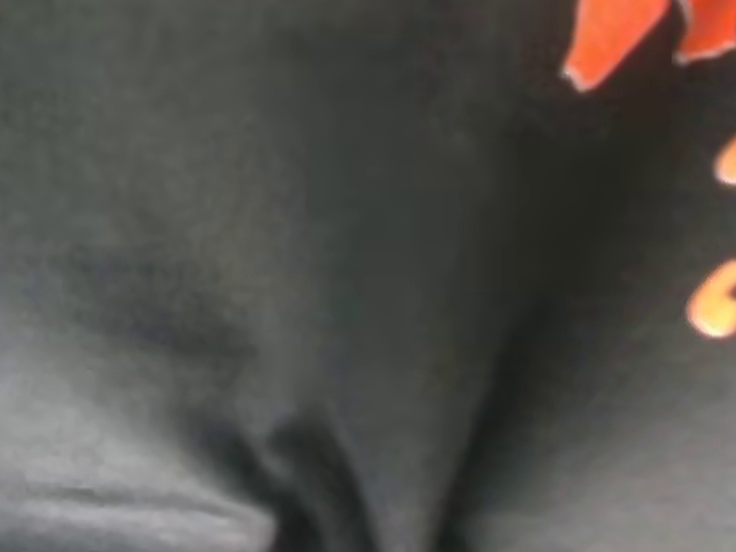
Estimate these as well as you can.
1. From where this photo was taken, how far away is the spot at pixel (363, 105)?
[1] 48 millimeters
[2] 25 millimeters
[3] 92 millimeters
3
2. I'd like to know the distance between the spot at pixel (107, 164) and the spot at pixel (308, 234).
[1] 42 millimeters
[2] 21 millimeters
2
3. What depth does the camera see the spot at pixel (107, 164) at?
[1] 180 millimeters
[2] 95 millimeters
2
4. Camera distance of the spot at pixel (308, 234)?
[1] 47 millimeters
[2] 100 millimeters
2
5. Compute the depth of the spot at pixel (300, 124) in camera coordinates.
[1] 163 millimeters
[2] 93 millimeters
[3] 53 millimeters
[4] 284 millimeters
2
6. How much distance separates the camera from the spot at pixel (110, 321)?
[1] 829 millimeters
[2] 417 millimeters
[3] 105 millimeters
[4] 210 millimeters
3
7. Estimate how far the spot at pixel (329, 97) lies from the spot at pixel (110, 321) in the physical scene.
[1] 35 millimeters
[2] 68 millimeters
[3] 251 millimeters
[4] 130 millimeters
1
